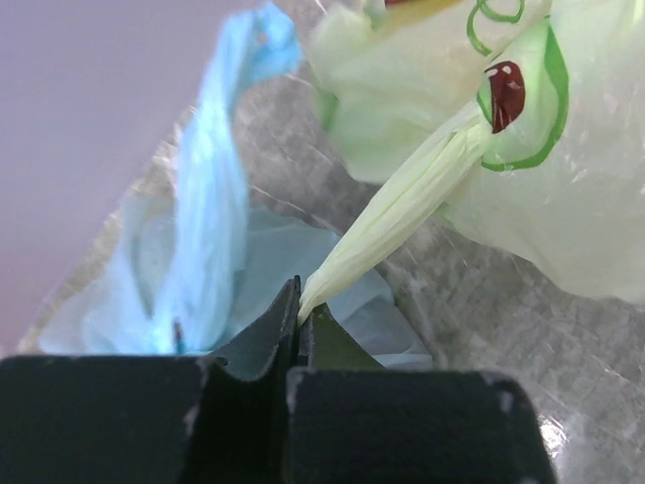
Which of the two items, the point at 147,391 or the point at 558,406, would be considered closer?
the point at 147,391

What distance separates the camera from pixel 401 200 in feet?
0.378

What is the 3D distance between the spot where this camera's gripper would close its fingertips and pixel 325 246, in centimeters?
7.9

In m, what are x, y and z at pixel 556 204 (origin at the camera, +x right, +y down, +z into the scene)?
(0.076, -0.013, 0.127)

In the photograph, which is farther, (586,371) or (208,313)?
(586,371)

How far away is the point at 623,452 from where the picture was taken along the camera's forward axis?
0.240 metres

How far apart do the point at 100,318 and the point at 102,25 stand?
204mm

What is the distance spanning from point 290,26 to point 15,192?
0.887 ft

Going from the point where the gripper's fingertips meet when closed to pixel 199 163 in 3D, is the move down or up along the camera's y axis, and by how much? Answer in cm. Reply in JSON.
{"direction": "up", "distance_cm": 4.7}

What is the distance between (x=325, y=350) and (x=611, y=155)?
0.330 feet

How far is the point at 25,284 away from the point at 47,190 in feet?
0.326

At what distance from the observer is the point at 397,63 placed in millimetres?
147

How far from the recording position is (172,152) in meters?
0.365

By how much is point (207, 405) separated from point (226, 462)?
1.4cm

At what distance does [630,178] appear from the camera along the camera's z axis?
0.374ft

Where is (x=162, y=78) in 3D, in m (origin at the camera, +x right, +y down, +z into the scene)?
(-0.135, -0.141, 0.333)

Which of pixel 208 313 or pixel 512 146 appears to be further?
pixel 208 313

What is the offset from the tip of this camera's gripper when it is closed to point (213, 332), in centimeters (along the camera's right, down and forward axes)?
(-4.6, 2.5, 4.0)

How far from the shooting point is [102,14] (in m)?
0.267

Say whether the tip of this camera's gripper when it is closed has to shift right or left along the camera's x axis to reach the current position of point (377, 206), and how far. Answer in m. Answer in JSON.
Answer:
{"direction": "right", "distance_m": 0.023}

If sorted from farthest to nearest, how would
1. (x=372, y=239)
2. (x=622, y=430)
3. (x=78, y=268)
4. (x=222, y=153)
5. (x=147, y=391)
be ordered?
1. (x=78, y=268)
2. (x=622, y=430)
3. (x=222, y=153)
4. (x=372, y=239)
5. (x=147, y=391)

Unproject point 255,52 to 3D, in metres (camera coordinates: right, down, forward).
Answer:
(-0.023, -0.067, 0.138)

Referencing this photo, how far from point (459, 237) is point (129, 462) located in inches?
10.97

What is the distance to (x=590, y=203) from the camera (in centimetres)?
12.3

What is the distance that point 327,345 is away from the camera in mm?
87

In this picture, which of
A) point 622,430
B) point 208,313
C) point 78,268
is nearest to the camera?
point 208,313

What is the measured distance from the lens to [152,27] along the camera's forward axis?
299 millimetres
